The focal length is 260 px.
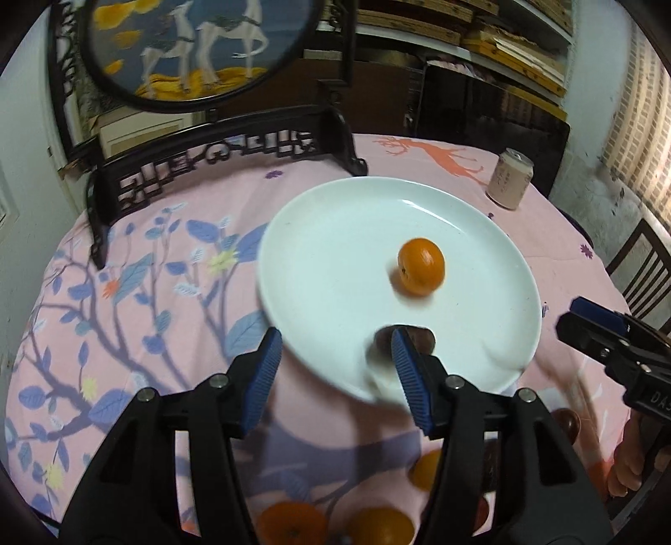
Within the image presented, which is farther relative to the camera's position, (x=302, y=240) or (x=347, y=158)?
(x=347, y=158)

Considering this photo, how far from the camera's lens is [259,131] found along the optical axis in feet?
0.99

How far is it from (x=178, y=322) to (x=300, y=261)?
118 mm

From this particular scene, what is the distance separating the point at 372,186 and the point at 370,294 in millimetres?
137

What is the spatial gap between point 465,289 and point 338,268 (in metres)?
0.12

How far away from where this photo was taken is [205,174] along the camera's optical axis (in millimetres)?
334

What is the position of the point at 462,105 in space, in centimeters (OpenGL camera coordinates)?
(52.9, 66.6, -82.5)

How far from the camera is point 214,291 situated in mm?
201

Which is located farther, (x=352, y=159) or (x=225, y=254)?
(x=352, y=159)

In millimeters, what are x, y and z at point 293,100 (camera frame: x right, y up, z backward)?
(-165, 652, -859)

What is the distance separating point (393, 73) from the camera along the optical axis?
2.626 ft

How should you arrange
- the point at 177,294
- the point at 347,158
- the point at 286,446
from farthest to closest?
1. the point at 347,158
2. the point at 177,294
3. the point at 286,446

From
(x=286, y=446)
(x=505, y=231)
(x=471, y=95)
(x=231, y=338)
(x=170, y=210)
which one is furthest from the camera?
(x=471, y=95)

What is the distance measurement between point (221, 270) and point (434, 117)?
1033mm

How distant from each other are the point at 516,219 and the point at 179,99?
0.50 metres

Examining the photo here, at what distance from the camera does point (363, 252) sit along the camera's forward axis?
0.24m

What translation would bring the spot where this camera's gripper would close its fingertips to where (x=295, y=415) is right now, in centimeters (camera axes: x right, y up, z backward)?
(-2.5, -6.1, -1.4)

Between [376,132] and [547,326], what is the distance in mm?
1002

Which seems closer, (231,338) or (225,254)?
(231,338)

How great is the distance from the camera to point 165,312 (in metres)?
0.18

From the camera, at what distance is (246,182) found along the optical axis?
324 millimetres

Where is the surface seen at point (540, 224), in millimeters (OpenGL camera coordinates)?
(348, 70, -332)

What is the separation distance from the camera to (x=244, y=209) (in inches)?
11.14

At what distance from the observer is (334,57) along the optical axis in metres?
0.79

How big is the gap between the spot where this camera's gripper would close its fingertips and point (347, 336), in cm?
5.5

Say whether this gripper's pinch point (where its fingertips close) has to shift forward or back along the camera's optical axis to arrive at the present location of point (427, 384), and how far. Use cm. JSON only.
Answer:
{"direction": "back", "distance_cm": 5.4}

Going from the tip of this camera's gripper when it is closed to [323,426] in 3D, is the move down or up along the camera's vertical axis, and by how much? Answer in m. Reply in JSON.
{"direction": "down", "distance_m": 0.068}
